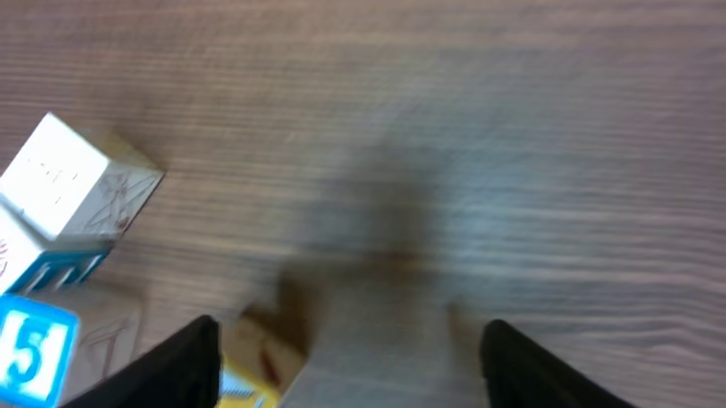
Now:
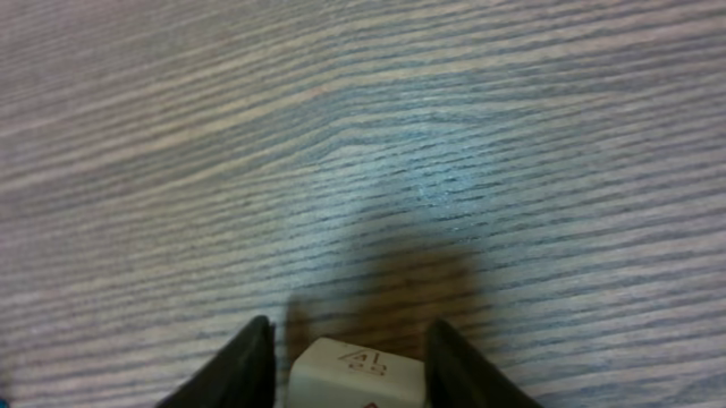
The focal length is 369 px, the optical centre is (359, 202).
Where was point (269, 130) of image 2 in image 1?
[598, 297]
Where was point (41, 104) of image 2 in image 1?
[356, 177]
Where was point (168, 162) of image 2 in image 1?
[484, 290]
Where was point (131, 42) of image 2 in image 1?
[467, 145]
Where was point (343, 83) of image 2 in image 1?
[689, 277]
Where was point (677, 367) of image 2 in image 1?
out of view
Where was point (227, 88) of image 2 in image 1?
[564, 237]
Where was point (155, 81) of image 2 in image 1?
[487, 199]
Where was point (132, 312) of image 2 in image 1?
out of view
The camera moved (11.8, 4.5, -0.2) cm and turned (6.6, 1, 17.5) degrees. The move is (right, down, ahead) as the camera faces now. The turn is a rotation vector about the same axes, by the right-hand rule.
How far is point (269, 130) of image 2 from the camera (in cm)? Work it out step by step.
In image 1: (598, 297)
Lens distortion: small
Without the rotation = (598, 297) rotated by (-6.6, -1, -17.5) degrees = (619, 264)
Shift in x = 619 - 269 = 350 px
Pixels from centre = 619 - 359 = 260 px
Depth = (focal length · move right - pixels from centre · move ahead) / shift = (369 · 11.8 - 260 · (-0.2)) / 350 = (4354.2 - (-52)) / 350 = 4406.2 / 350 = 12.6 cm
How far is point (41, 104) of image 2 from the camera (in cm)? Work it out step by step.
In image 1: (356, 177)
Lens distortion: small
Without the rotation = (356, 177) rotated by (-6.6, -1, -17.5) degrees = (349, 222)
Shift in x = 349 - 41 = 308 px
Pixels from centre = 349 - 359 = -10 px
Depth = (focal length · move right - pixels from centre · move ahead) / shift = (369 · 11.8 - (-10) · (-0.2)) / 308 = (4354.2 - 2) / 308 = 4352.2 / 308 = 14.1 cm
